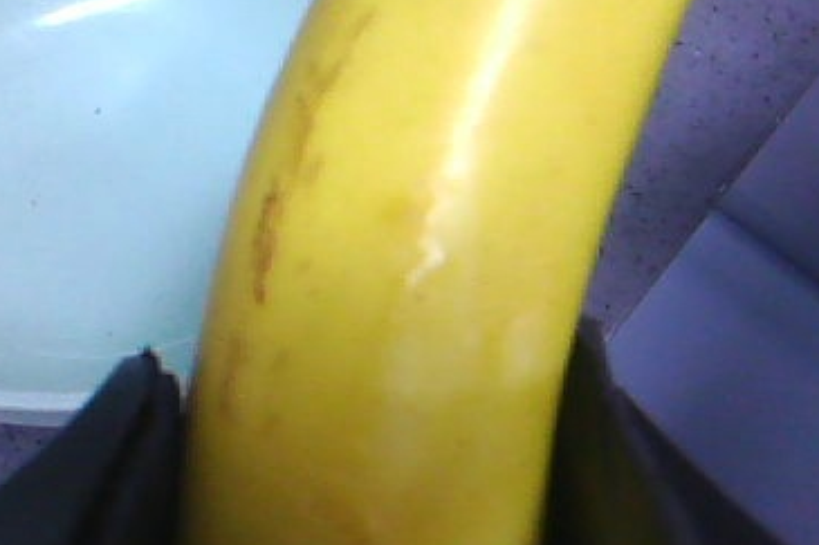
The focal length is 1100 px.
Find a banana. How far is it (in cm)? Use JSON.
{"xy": [458, 104], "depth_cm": 10.2}
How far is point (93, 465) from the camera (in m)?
0.09
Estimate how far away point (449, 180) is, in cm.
10.1
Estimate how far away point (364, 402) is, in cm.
9.8
